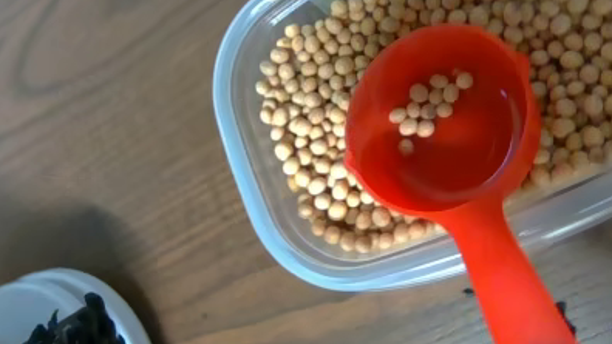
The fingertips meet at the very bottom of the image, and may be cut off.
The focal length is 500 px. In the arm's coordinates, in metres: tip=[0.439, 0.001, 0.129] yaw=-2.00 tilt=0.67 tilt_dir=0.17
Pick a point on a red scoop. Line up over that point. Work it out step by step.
Red scoop: pixel (445, 184)
Where the gripper would land: (441, 286)
Offset right in the image ≈ -0.001 m
Offset up in the image ≈ 0.033 m
Image right, in the arm's axes = (cos(yaw), sin(yaw)) = (cos(-2.00), sin(-2.00)) = (-0.416, -0.909)
Image up, in the arm's axes = (-sin(yaw), cos(yaw)) = (0.909, -0.416)
Move = offset right · image right + offset up · image up = -0.001 · (-0.416, -0.909) + 0.033 · (0.909, -0.416) = (0.030, -0.013) m
Goal = tip + move = (0.439, 0.001) + (0.030, -0.013) = (0.469, -0.012) m
Distance to move = √(0.030² + (-0.013)²) = 0.033 m
Lined up to begin with (within 0.02 m)? 0.033 ≥ 0.02, so no
